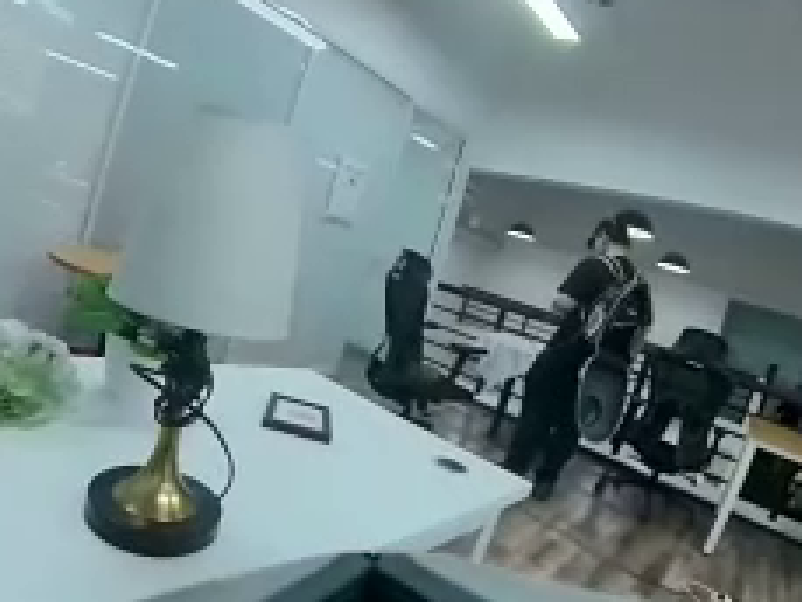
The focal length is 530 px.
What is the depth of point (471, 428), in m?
3.55
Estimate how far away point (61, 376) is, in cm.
59.7
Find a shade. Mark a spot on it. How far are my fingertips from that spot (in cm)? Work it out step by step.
Where the fingertips would meet: at (398, 531), depth ~ 11.0 cm
Shade: at (211, 246), depth ~ 37.7 cm
Forward = object depth - fingertip depth = 37.7 - 11.0 = 26.7 cm
Right of the fingertips ~ -11.8 cm
Down from the fingertips ~ -8.4 cm
Straight-line distance = sqrt(forward**2 + right**2 + down**2) = sqrt(26.7**2 + (-11.8)**2 + (-8.4)**2) = 30.4 cm
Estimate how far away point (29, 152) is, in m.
2.17
